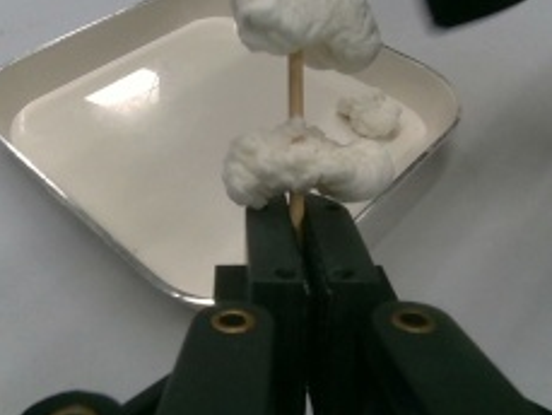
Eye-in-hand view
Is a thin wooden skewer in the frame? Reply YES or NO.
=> YES
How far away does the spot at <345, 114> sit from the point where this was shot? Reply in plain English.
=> The camera is 222 millimeters from the spot at <345, 114>.
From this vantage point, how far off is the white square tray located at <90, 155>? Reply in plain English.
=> Around 199 millimeters.
